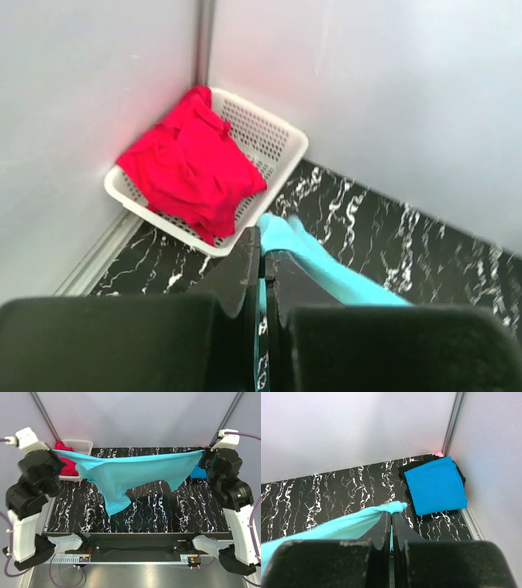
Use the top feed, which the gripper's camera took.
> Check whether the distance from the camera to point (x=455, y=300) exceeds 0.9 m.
No
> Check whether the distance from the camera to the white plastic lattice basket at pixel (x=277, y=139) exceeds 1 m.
No
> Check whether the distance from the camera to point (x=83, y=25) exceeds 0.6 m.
No
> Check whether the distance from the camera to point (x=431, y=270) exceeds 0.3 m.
Yes
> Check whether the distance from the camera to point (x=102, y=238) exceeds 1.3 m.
No
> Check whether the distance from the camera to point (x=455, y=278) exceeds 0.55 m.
Yes
